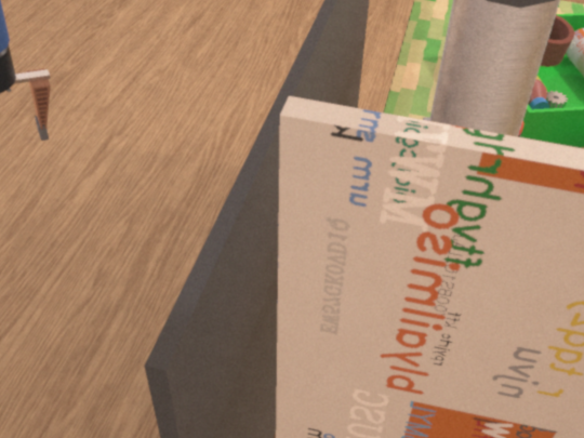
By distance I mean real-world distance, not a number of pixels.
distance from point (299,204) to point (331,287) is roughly 76 mm
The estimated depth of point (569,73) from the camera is 1214 mm.
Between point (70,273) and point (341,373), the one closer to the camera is point (341,373).
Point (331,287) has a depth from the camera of 473 mm.
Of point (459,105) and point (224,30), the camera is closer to point (459,105).
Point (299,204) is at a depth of 428 mm.
